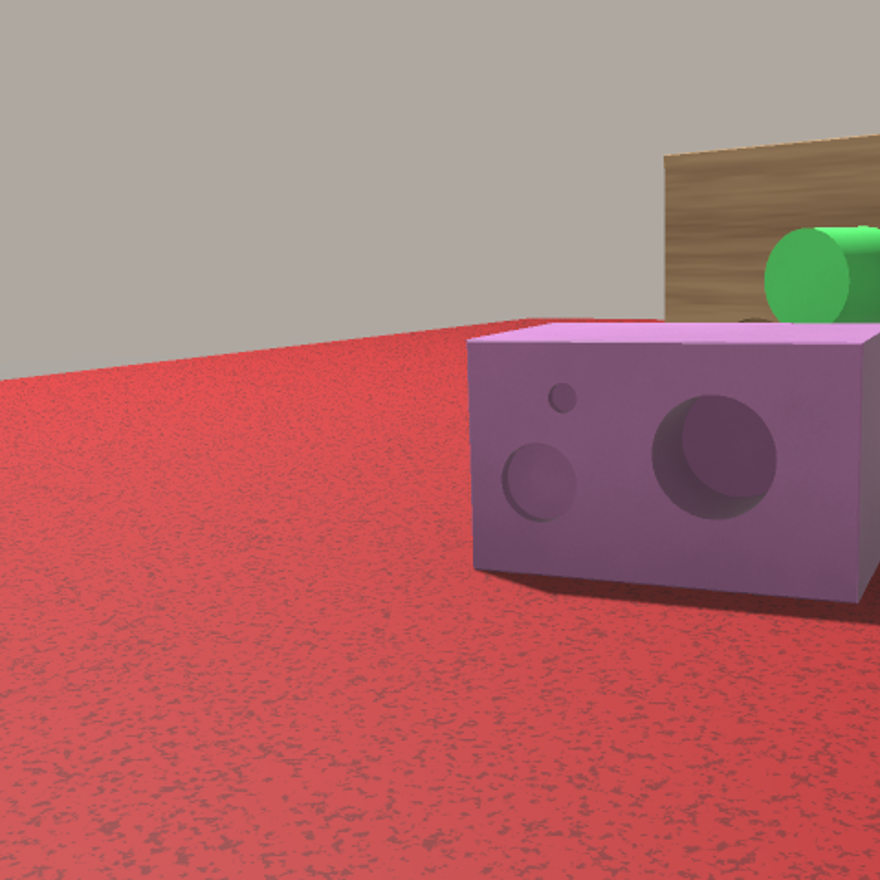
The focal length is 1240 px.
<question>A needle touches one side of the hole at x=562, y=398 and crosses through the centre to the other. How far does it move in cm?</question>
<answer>0.8 centimetres.</answer>
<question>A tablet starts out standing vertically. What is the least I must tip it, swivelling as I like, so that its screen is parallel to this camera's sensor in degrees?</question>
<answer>9°.</answer>
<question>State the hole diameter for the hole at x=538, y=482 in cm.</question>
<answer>2.2 centimetres.</answer>
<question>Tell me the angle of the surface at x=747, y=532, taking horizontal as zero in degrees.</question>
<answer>90°.</answer>
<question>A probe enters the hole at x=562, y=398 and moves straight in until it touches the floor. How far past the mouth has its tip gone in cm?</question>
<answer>0.3 centimetres.</answer>
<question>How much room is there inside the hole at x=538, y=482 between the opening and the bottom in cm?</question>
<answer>0.4 centimetres.</answer>
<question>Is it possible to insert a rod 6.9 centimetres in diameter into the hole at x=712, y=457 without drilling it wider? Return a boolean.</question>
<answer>False</answer>
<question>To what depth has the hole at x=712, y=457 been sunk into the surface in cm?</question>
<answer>2.9 centimetres.</answer>
